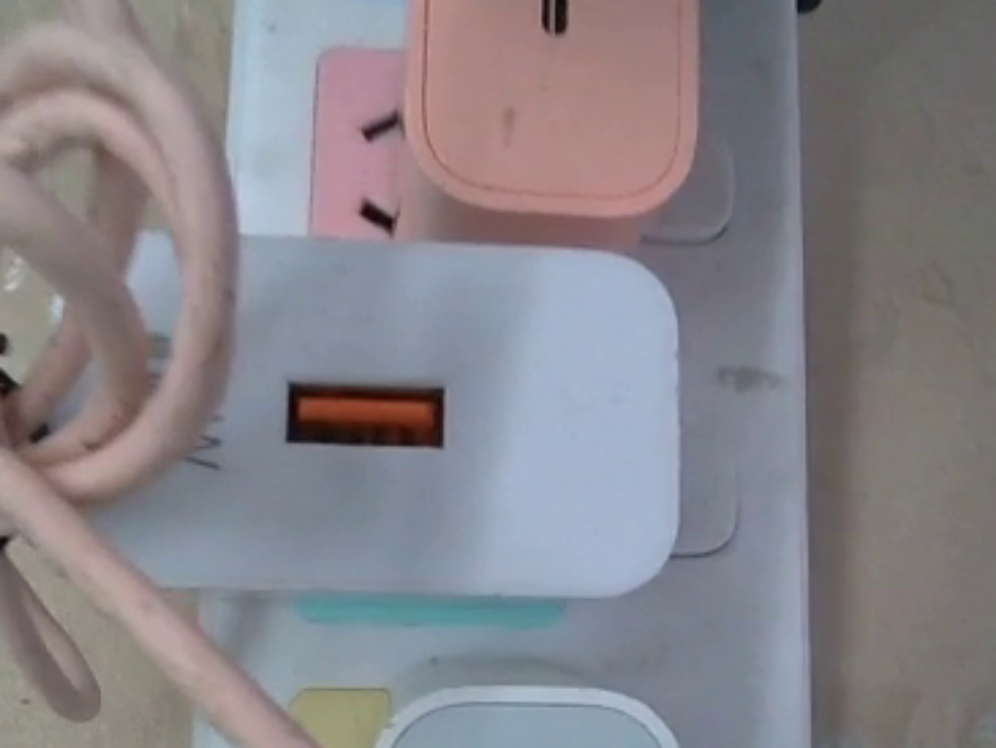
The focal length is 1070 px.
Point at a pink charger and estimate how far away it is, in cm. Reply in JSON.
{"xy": [553, 61], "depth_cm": 9.6}
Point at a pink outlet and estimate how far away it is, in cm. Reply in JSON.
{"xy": [357, 88], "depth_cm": 13.9}
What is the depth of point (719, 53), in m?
0.14
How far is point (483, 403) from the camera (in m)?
0.08
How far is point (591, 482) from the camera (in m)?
0.08
